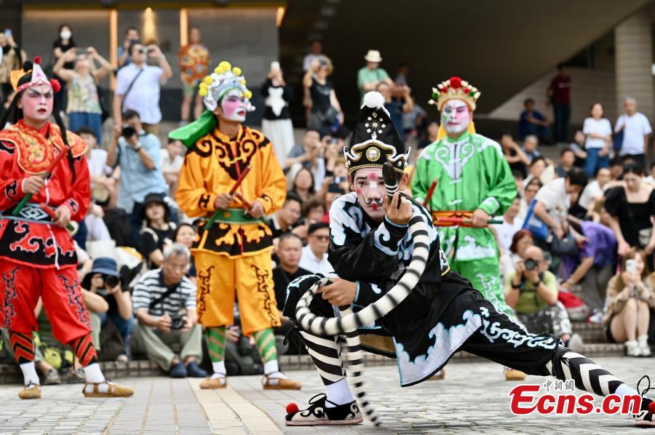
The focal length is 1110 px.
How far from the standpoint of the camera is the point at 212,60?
72.2ft

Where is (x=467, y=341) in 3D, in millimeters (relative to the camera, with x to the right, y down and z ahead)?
(682, 604, 5422)

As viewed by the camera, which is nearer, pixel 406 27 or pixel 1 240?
pixel 1 240

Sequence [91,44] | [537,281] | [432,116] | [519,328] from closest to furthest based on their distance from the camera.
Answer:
[519,328] → [537,281] → [91,44] → [432,116]

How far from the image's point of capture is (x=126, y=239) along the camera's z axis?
12969 millimetres

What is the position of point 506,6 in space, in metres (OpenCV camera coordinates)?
(3.98, -4.70, 24.78)

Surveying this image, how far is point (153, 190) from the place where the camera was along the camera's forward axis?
46.3 ft

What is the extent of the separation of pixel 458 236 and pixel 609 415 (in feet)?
10.8

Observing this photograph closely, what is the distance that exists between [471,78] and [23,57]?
19.8 meters

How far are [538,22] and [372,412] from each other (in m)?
22.7

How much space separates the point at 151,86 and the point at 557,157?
1036 centimetres

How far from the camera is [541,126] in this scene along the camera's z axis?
2458 centimetres

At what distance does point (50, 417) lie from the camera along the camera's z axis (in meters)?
6.46

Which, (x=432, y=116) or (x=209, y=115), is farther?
(x=432, y=116)

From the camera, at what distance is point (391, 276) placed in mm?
5398

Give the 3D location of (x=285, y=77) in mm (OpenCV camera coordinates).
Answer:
(-1232, -4123, 32781)

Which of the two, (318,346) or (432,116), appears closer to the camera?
(318,346)

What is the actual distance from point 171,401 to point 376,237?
2.70 metres

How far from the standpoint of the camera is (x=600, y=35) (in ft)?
91.4

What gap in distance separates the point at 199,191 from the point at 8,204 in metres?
1.46

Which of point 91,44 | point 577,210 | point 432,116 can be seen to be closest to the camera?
point 577,210

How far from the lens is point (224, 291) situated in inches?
336

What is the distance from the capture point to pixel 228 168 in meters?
8.76
